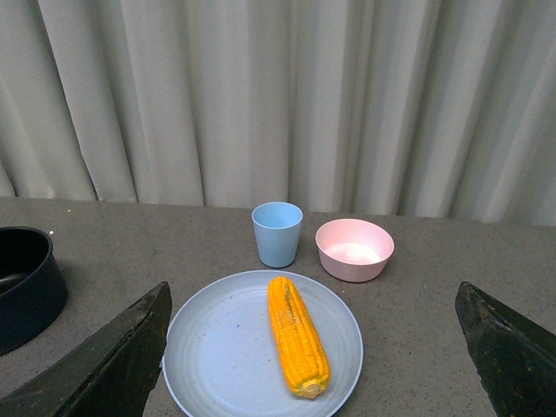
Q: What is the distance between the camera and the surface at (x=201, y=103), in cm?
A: Around 62.3 cm.
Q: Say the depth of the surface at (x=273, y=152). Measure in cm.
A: Around 64.8 cm.
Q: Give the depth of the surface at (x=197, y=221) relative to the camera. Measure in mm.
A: Around 673 mm.
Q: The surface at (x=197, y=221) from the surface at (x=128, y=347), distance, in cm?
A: Around 61.0 cm.
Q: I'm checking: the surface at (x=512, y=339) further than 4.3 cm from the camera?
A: Yes.
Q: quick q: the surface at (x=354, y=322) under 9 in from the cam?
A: No.
